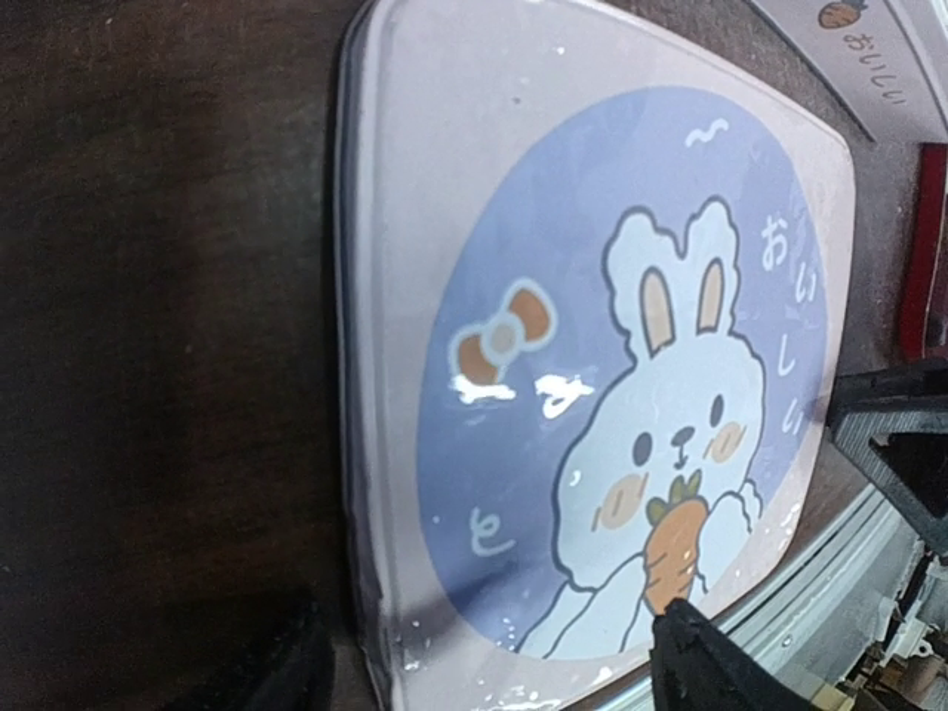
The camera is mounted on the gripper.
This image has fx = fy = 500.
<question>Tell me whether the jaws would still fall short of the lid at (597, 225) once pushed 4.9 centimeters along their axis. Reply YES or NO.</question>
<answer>NO</answer>
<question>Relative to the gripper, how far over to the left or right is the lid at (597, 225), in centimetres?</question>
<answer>2.1 centimeters to the right</answer>
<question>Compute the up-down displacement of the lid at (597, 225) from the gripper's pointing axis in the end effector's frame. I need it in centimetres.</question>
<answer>7.3 centimeters up</answer>
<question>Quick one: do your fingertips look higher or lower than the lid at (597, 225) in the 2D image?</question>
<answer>lower</answer>
